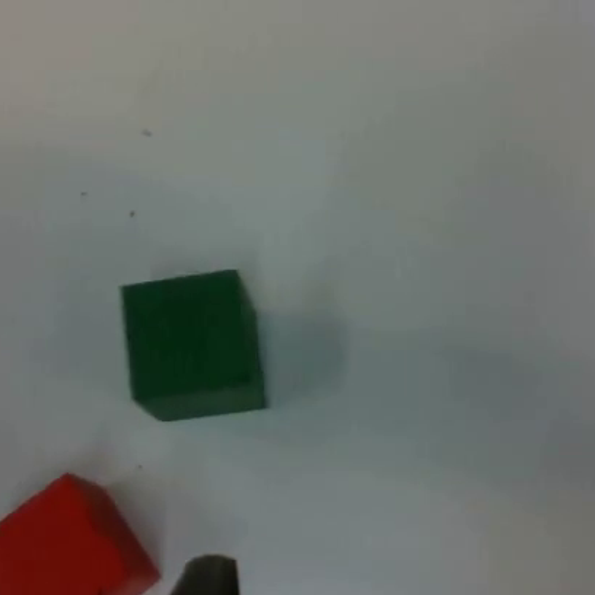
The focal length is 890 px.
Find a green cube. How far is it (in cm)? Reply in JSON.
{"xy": [193, 336], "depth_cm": 35.0}
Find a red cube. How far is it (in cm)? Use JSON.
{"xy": [60, 565], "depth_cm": 33.6}
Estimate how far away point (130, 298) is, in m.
0.358
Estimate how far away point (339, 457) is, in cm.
38.5
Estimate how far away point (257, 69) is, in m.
0.435
